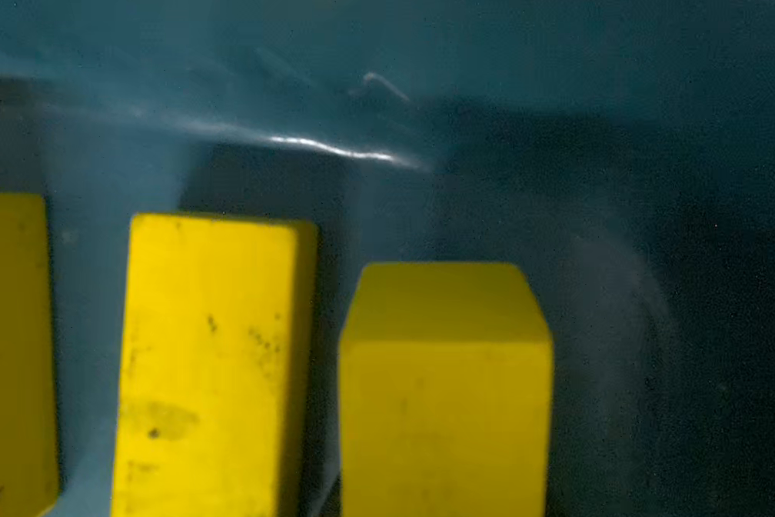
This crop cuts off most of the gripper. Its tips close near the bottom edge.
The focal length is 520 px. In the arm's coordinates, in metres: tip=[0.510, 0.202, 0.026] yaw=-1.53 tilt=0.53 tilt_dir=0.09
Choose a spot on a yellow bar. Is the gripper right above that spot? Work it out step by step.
Yellow bar: pixel (442, 451)
Going straight down, the gripper lands at: (443, 492)
Gap right in the picture: about 0.001 m
Gap up in the picture: about 0.019 m
Picture right, in the arm's axes = (cos(yaw), sin(yaw)) = (cos(-1.53), sin(-1.53)) = (0.041, -0.999)
Picture up, in the arm's axes = (-sin(yaw), cos(yaw)) = (0.999, 0.041)
Move = gap right * picture right + gap up * picture up = 0.001 * (0.041, -0.999) + 0.019 * (0.999, 0.041) = (0.019, 0.000) m
Target = tip + move = (0.510, 0.202) + (0.019, 0.000) = (0.529, 0.202) m
Distance to move = sqrt(0.019^2 + 0.000^2) = 0.019 m
Lined up (within 0.02 m)? 0.019 < 0.02, so yes
